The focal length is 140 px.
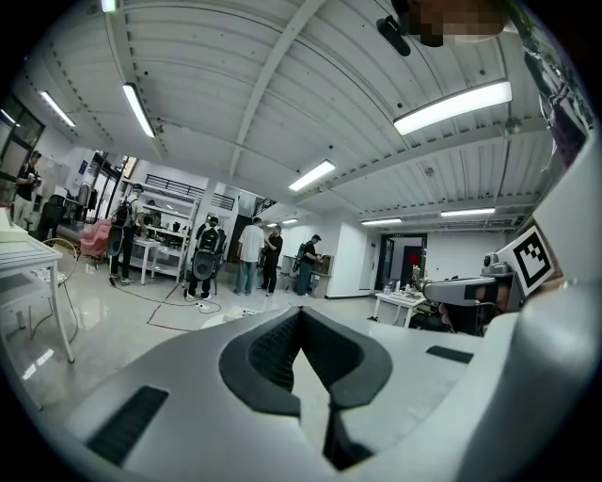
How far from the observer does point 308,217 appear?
5524 millimetres

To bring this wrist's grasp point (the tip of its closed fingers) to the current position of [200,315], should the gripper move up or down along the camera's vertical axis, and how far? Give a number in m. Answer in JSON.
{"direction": "down", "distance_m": 1.031}

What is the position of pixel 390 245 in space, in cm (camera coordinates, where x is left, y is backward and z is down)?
(-404.9, -561.3, 26.9)

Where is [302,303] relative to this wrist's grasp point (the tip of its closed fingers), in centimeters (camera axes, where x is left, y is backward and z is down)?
(-7.0, -309.5, 149.0)

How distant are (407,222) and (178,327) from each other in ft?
18.911

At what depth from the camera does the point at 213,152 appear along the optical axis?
100.62 inches

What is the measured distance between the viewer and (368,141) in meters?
1.717

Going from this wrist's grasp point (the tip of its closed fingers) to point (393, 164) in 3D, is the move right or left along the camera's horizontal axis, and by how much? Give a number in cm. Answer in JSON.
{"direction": "right", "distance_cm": 144.7}

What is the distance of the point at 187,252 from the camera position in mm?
2861

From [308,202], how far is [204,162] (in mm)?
3242

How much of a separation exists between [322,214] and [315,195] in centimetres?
154.6

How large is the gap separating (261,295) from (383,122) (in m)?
3.933

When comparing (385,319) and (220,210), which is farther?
(220,210)

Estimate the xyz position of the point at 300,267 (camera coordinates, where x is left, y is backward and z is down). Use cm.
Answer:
(-3.8, -391.3, 80.6)

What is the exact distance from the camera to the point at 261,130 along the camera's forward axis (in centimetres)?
188.8

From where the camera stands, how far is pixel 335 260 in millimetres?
4094

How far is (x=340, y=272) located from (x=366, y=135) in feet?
11.865

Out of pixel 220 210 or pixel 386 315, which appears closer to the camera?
pixel 386 315

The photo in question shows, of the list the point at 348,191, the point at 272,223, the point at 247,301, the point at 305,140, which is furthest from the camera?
the point at 272,223

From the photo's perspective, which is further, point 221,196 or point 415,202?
point 221,196

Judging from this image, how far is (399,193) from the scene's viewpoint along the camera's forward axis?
9.082 feet

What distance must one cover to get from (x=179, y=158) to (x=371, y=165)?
4.524 meters

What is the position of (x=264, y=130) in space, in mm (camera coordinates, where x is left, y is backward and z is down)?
(543, -1886, -1725)

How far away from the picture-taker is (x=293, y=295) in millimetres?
3745

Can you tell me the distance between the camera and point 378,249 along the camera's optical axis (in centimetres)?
541.5

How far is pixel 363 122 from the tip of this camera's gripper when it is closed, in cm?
220.5

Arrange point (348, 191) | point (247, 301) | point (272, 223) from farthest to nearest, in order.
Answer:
point (272, 223) → point (348, 191) → point (247, 301)
